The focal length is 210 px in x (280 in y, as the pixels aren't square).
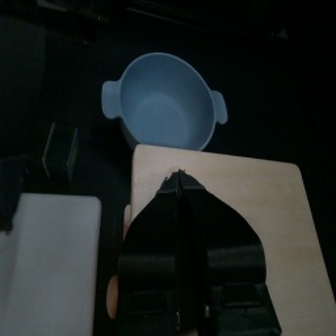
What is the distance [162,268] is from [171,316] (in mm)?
12

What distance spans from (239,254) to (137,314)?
38 millimetres

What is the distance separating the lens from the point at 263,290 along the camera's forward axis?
0.230ft

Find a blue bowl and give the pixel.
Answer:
[164, 112]

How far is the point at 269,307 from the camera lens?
0.07 m

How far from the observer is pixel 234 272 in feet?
0.23

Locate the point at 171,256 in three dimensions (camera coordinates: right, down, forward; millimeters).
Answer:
(1, 23, 72)

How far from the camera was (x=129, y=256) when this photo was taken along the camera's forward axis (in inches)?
2.84

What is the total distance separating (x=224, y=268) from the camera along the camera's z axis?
7.0 cm

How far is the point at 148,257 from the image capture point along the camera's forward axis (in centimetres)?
7.2

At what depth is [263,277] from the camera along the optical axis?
0.07 metres

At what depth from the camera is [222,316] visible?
0.211 feet

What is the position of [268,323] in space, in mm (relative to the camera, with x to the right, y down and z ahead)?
(31, 36, 63)
